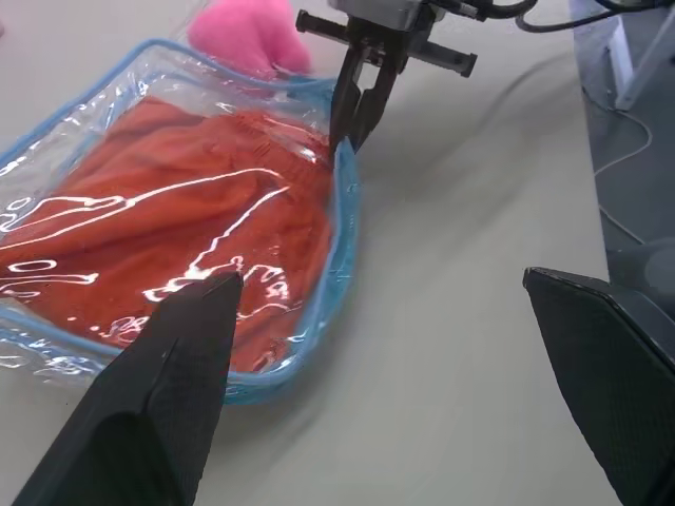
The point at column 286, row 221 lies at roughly 23 cm from the camera.
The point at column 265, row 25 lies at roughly 34 cm from the camera.
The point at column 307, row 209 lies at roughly 24 cm from the camera.
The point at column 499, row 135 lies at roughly 33 cm from the camera.
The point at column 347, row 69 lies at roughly 25 cm from the camera.
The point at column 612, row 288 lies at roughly 8 cm from the camera.
